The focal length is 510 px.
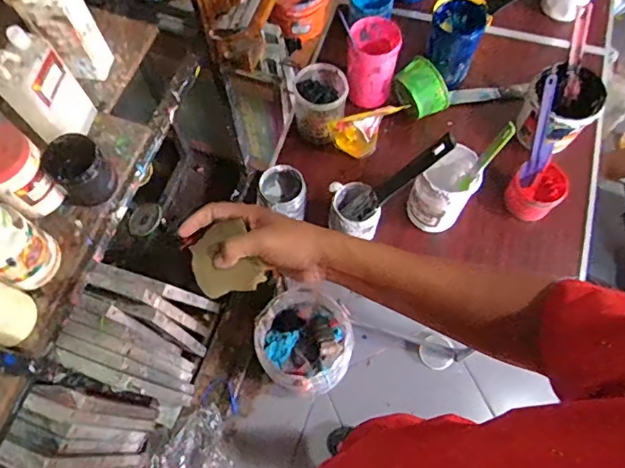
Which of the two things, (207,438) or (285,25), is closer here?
(207,438)

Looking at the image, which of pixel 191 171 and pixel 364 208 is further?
pixel 191 171

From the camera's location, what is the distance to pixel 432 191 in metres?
0.819

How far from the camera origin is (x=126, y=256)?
1562 mm

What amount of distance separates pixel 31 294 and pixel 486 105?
885 mm

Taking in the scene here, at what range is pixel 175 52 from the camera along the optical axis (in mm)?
1232

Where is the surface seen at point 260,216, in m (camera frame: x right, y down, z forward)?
(-0.050, -0.017, 0.487)

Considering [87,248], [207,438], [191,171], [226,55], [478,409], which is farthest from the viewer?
[191,171]

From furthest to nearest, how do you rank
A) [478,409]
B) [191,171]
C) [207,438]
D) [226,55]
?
[191,171]
[478,409]
[207,438]
[226,55]

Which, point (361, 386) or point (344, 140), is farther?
point (361, 386)

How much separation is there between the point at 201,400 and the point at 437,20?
105.2 cm

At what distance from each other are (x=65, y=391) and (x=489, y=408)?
109.3 cm

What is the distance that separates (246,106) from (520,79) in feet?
2.161

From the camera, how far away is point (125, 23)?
3.265ft

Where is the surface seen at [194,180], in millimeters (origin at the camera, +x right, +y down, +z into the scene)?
(-376, -172, 1624)

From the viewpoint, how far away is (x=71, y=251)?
2.761 feet

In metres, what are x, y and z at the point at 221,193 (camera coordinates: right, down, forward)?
(-0.298, -0.133, 1.661)

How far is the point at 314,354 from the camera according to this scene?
1391mm

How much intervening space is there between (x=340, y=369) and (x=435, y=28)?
0.814 m

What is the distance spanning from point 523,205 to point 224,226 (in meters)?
0.638

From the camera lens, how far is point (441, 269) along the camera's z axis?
0.465 meters

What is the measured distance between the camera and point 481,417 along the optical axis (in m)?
1.443

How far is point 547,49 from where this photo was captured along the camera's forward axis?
1090mm
